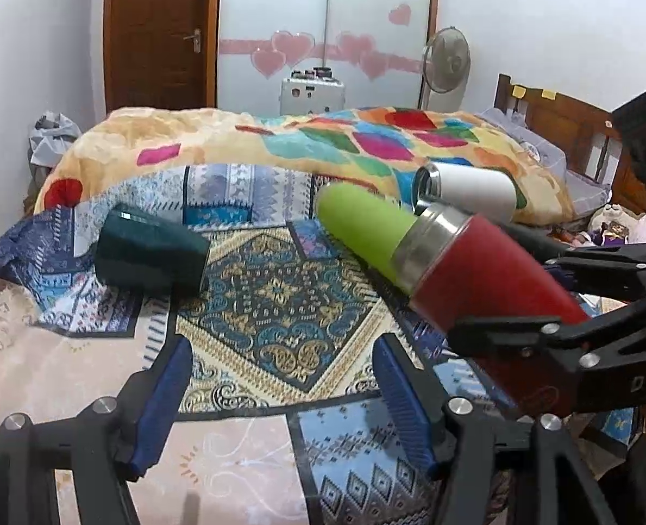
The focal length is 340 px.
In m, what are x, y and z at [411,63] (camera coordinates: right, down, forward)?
(0.676, -1.411, 2.036)

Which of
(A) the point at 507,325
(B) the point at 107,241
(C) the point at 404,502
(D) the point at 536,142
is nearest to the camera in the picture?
(A) the point at 507,325

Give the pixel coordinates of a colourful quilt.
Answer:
(337, 142)

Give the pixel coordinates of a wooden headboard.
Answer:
(565, 126)

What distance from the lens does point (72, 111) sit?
5.310 ft

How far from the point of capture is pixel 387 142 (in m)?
0.88

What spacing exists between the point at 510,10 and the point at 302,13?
4.199 ft

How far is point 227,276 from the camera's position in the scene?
0.973ft

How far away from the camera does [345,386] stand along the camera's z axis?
0.677ft

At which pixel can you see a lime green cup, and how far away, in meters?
(365, 235), 0.306 meters

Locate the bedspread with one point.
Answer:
(228,447)

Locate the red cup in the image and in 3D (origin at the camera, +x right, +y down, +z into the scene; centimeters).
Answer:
(490, 283), at (7.4, 1.0, 13.3)

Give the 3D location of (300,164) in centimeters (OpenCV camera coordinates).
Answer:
(-4.0, -18.1, 60.4)

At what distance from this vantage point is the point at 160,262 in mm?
231

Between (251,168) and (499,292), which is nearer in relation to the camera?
(499,292)

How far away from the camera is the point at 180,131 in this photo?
729mm

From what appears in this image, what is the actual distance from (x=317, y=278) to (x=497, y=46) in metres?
1.97

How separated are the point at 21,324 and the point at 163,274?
0.29m

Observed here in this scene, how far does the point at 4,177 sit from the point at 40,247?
1.06m

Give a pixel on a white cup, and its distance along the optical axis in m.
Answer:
(468, 191), 0.380 m

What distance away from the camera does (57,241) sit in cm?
47.6

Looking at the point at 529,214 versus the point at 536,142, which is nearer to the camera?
the point at 529,214

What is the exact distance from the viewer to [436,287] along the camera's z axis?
14.4 cm
